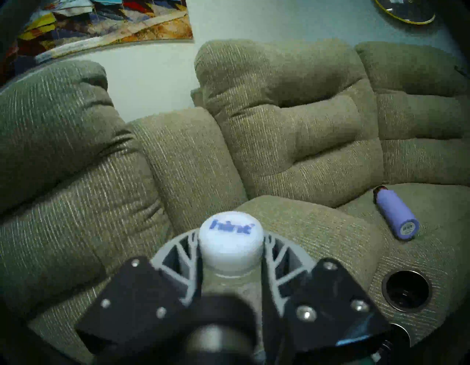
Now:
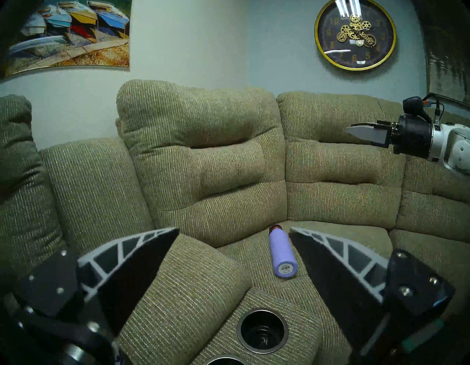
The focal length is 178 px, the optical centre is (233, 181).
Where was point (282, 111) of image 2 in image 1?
[364, 61]
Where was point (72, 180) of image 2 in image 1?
[167, 149]
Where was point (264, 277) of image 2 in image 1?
[384, 241]
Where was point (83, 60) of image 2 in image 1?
[146, 35]
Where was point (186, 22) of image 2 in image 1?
out of view
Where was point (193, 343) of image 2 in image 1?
hidden
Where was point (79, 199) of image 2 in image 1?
[176, 169]
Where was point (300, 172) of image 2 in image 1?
[394, 128]
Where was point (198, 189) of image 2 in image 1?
[293, 150]
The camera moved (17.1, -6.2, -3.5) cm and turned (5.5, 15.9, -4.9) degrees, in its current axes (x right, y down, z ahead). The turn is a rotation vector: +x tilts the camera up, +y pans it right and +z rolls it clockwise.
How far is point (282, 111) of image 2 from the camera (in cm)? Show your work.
Same point in image 1: (364, 61)
Lens distortion: too large to triangulate
Depth ≈ 90.4 cm
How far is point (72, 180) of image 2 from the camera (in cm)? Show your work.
Same point in image 1: (167, 149)
Lens distortion: too large to triangulate
Depth ≈ 46.3 cm
